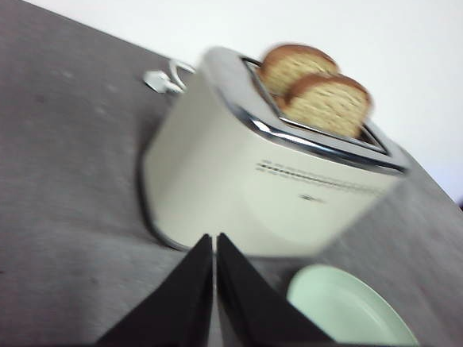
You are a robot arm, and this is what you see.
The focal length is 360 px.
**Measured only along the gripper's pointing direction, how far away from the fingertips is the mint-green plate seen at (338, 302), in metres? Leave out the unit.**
0.262

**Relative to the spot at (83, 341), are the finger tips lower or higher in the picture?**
higher

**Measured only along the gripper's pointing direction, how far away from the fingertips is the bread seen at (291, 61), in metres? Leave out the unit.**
0.276

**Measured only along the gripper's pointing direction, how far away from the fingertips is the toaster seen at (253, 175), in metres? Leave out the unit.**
0.183

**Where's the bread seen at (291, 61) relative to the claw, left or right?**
right

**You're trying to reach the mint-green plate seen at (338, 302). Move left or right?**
right

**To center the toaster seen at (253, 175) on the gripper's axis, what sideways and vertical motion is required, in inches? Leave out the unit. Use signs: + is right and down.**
(+1.3, +2.1)

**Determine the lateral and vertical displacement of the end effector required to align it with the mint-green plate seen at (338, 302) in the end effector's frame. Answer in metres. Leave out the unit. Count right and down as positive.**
(+0.156, +0.265)

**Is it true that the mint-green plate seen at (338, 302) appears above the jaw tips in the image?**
no

